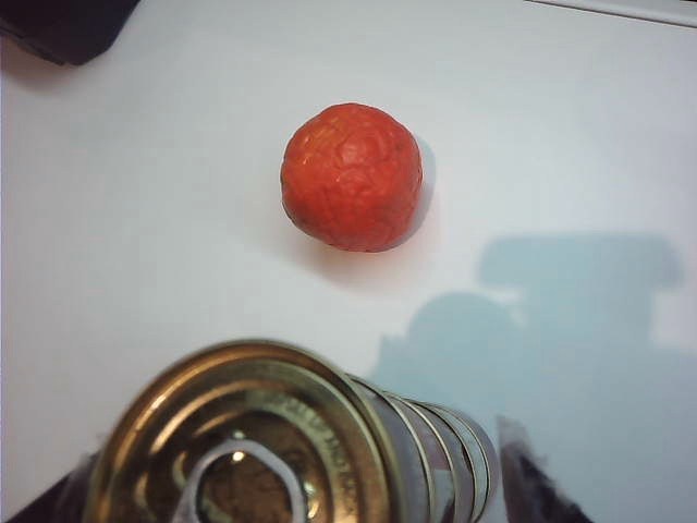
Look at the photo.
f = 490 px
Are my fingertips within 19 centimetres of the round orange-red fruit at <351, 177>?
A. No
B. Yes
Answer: B
